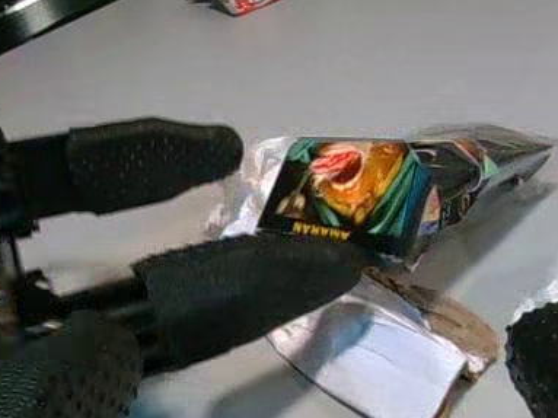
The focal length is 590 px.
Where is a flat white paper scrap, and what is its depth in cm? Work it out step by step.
Position in the image: (376, 364)
Edges: (338, 401), (405, 304)
Apparent size = √((405 − 338)² + (401 − 304)²) = 118 px
True size ≈ 3.1 cm
Depth = focal length × true size / apparent size = 590 × 3.1 / 118 = 15.5 cm
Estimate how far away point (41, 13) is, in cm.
109.0
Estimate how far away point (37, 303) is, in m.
0.134
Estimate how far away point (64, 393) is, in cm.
7.3
